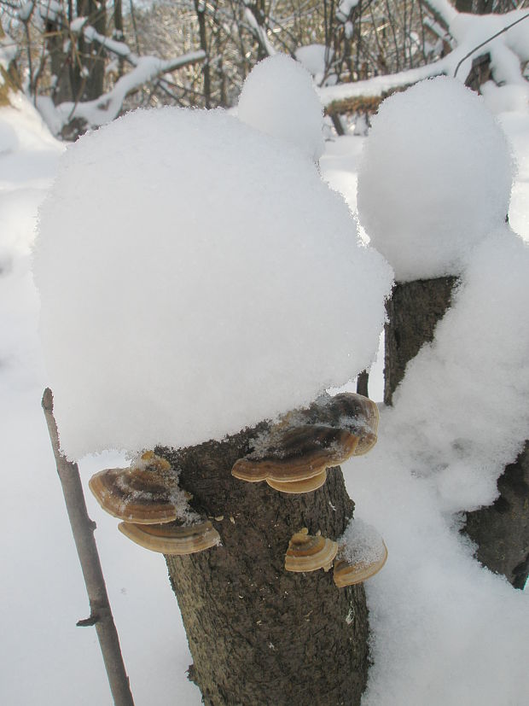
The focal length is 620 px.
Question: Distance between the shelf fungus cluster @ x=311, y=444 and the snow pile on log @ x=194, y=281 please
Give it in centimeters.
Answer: It's about 13.0 centimeters.

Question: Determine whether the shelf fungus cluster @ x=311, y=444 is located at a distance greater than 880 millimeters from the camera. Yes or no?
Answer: no

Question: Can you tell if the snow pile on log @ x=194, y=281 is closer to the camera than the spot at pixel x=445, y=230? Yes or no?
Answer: yes

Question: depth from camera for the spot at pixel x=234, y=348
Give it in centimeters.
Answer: 32.9 centimeters from the camera.

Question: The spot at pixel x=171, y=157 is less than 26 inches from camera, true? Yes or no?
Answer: yes

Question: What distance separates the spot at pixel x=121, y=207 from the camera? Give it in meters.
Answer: Roughly 0.334 meters from the viewpoint.

